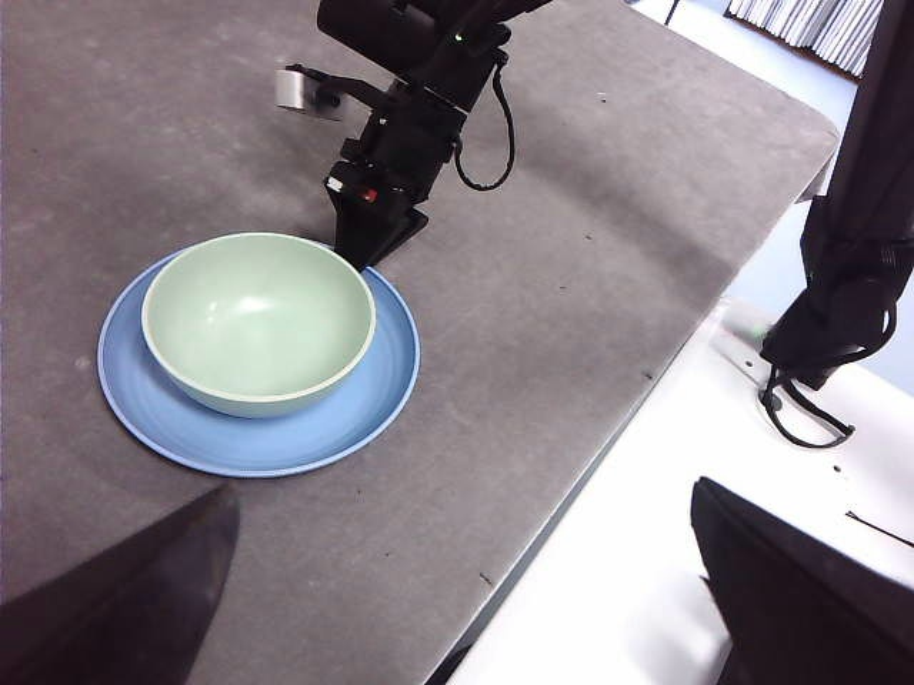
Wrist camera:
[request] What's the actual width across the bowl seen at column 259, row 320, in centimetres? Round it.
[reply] Just about 13 centimetres.
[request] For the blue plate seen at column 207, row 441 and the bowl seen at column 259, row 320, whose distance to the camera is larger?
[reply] The bowl is further away.
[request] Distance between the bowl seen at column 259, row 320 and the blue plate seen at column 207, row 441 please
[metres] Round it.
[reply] It's about 0.10 metres.
